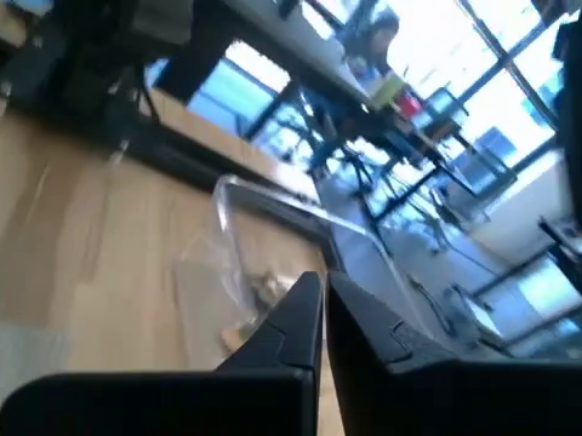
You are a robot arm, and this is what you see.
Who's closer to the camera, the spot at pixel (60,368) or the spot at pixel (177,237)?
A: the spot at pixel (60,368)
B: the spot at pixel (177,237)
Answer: A: the spot at pixel (60,368)
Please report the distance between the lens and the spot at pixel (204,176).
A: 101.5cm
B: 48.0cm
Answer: B: 48.0cm
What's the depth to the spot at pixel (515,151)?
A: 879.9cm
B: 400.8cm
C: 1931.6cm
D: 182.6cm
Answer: B: 400.8cm
